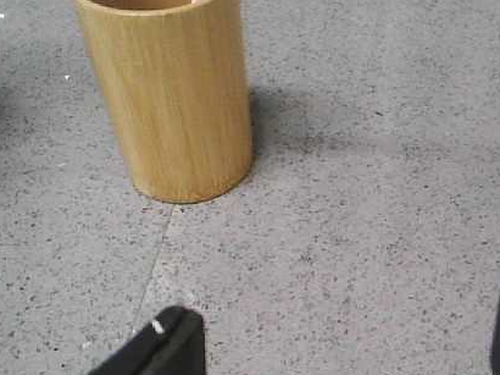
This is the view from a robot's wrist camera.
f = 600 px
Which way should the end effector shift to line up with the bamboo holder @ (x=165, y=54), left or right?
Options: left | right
left

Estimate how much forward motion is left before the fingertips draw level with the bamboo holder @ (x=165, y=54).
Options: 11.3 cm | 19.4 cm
19.4 cm

